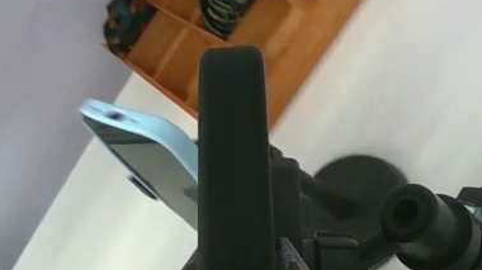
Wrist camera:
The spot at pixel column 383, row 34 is 0.0 centimeters above the table.
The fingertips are 30.6 centimeters off the table.
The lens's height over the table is 41.8 centimeters.
